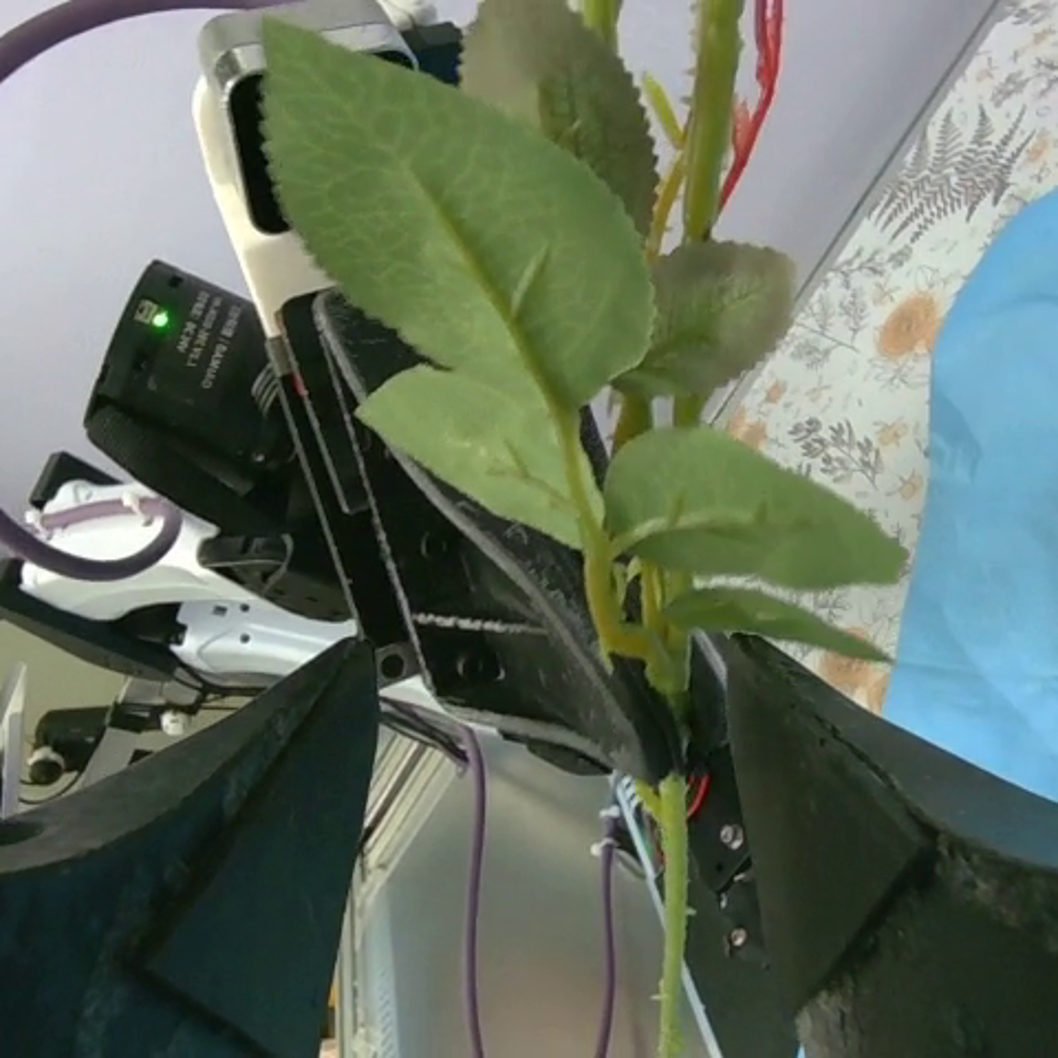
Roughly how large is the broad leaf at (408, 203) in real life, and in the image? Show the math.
Real size ≈ 4.6 cm
Edges: (265, 121), (647, 340)
Size in pixels = √((647 − 265)² + (340 − 121)²) = 440 px
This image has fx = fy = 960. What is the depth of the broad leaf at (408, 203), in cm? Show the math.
Distance = focal length × real size / size in pixels = 960 × 4.6 / 440 = 10.0 cm
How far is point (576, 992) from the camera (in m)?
0.60
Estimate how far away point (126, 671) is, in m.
0.54
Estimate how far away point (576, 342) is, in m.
0.11
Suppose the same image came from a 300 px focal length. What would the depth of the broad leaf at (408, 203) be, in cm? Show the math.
Distance = focal length × real size / size in pixels = 300 × 4.6 / 440 = 3.1 cm
